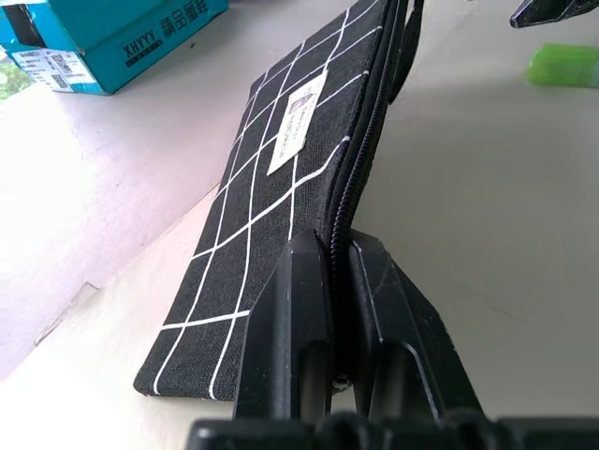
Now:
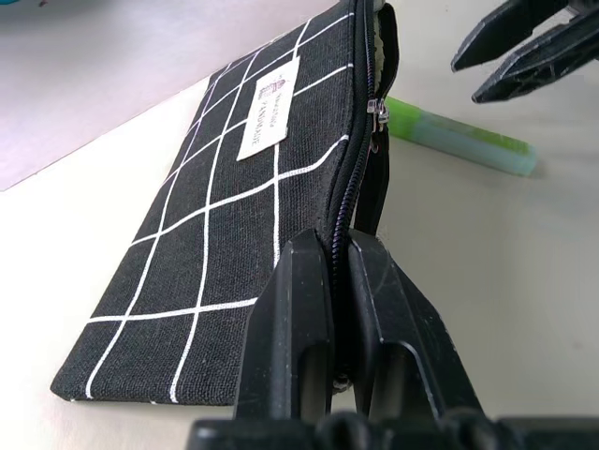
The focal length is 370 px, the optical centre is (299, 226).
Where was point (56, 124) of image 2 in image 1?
[223, 140]
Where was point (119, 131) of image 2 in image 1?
hidden
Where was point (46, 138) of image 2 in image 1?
[217, 153]
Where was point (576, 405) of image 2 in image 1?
out of view
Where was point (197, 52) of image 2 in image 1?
hidden
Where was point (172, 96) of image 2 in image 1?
hidden
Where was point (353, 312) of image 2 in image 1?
on the gripper
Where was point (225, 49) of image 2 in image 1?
hidden
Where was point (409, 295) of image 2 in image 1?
on the gripper
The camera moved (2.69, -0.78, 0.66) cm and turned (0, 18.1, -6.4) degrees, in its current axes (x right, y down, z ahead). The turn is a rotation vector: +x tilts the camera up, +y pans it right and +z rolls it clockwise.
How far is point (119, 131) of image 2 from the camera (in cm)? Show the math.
In image 1: hidden, so can't triangulate
Estimated depth ≈ 23.7 cm
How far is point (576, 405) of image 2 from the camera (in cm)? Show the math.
In image 1: out of view, so can't triangulate
Estimated depth ≈ 13.5 cm
